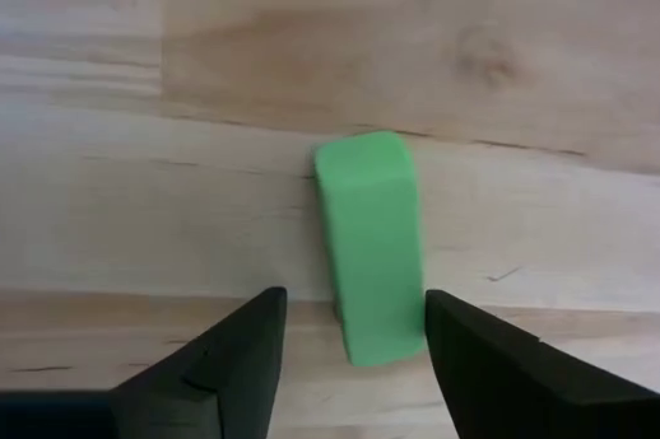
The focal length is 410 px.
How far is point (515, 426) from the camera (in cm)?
6.5
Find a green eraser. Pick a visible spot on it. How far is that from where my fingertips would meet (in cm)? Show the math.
Where the fingertips would meet: at (353, 305), depth ~ 11.0 cm
Green eraser: at (365, 166), depth ~ 8.7 cm
Ahead = object depth - fingertip depth = 8.7 - 11.0 = -2.3 cm
Right of the fingertips ~ 0.0 cm
Down from the fingertips ~ -3.3 cm
Distance = sqrt(ahead**2 + right**2 + down**2) = sqrt((-2.3)**2 + 0.0**2 + (-3.3)**2) = 4.0 cm
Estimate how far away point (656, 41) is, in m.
0.095
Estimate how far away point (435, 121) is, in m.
0.097
